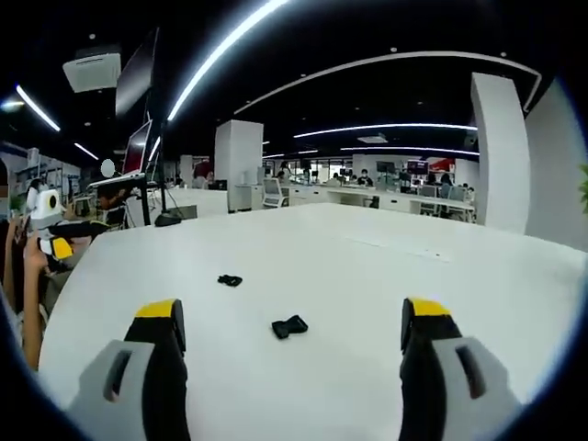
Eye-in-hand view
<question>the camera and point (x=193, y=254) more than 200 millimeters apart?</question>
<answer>yes</answer>
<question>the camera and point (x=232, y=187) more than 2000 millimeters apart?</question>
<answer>yes</answer>
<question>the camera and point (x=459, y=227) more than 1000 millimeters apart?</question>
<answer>no</answer>
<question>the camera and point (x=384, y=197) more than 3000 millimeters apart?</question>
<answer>no</answer>
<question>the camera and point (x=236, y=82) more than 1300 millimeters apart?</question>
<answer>yes</answer>
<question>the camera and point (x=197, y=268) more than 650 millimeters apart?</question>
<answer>no</answer>
